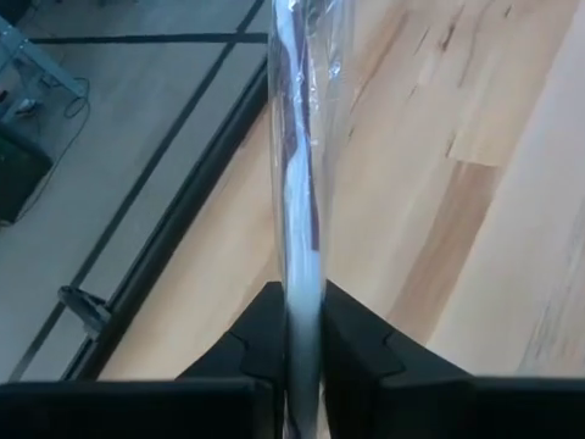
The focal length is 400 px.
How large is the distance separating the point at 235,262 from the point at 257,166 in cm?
9.4

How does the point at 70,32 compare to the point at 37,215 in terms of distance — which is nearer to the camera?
the point at 37,215

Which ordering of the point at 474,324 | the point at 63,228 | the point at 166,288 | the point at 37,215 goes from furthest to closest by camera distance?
the point at 37,215, the point at 63,228, the point at 166,288, the point at 474,324

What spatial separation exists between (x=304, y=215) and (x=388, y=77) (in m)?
0.29

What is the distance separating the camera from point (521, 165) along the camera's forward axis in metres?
0.26

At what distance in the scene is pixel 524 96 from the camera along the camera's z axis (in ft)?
0.92

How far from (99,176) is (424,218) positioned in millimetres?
2205

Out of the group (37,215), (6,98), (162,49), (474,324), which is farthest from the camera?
(6,98)

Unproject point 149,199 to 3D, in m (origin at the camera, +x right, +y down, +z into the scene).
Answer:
(-0.683, -0.096, 1.835)

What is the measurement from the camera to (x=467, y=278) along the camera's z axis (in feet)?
0.79

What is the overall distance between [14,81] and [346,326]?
3.57m

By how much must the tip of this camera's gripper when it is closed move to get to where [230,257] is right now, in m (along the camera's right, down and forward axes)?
(-0.054, 0.012, 0.214)

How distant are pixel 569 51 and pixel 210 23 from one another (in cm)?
240.9

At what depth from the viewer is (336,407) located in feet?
0.25

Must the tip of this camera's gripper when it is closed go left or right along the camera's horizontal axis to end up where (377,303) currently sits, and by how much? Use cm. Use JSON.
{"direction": "right", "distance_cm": 5.2}

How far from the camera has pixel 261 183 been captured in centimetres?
34.8

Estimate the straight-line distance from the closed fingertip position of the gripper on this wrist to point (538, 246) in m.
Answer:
0.18

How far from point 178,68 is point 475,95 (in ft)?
7.41

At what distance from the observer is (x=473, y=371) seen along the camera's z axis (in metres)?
0.22

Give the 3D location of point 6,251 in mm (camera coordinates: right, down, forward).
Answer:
(-1703, 192, 2213)

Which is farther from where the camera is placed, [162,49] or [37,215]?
[162,49]

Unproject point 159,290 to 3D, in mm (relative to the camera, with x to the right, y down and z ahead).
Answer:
(-119, 63, 341)

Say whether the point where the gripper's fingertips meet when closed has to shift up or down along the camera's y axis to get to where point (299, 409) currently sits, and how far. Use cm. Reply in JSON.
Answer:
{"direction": "down", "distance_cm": 1.8}

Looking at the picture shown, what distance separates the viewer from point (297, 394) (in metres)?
0.08

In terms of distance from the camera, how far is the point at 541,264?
0.23 m

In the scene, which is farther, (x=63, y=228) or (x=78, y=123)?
(x=78, y=123)

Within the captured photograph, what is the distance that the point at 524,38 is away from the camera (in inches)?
11.90
